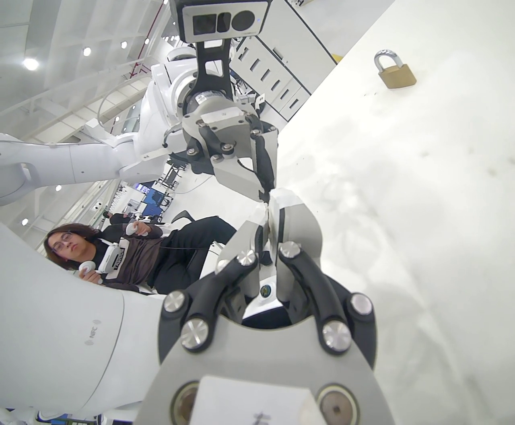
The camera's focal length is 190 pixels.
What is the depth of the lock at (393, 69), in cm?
24.6
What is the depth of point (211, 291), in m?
0.075
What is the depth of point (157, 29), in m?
5.045
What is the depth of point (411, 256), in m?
0.175
